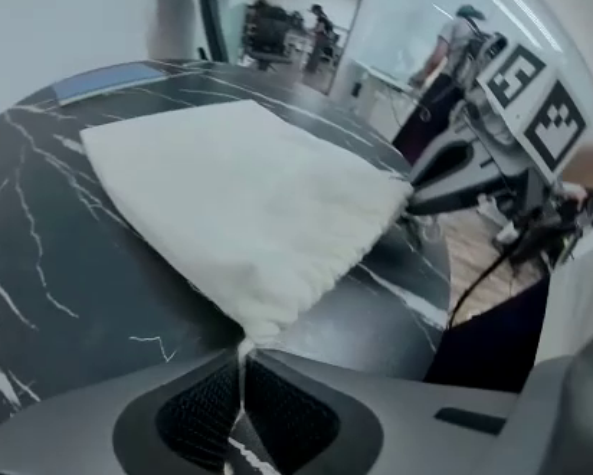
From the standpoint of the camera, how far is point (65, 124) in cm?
16.7

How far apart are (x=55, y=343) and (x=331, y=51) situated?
498.7 centimetres

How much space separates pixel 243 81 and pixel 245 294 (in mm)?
490

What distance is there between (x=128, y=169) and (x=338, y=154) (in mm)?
265

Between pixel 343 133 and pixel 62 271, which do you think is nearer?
pixel 62 271

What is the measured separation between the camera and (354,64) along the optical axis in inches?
60.31

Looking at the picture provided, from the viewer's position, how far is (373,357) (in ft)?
0.50

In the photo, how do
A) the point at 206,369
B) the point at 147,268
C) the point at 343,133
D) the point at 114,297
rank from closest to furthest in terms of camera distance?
the point at 206,369 < the point at 114,297 < the point at 147,268 < the point at 343,133

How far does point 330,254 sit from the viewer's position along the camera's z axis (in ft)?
0.59

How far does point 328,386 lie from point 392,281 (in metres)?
0.16

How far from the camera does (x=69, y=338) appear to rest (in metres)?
0.07

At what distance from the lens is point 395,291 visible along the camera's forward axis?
20.1cm

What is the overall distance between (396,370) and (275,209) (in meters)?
0.17

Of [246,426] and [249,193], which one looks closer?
[246,426]

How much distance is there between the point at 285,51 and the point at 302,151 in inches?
140.09

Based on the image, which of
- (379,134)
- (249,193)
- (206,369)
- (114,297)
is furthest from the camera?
(379,134)

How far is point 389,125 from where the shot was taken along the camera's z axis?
1.68 metres

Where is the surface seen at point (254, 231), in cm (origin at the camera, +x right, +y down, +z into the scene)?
(-3.2, -0.5, 16.3)

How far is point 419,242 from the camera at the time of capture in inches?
10.46

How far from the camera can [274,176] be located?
0.716 feet

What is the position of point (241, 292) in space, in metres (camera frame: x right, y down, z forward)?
(-0.035, 0.036, 0.134)

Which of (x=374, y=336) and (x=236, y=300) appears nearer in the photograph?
(x=236, y=300)

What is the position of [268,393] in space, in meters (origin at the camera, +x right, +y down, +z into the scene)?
(-0.009, 0.070, 0.084)
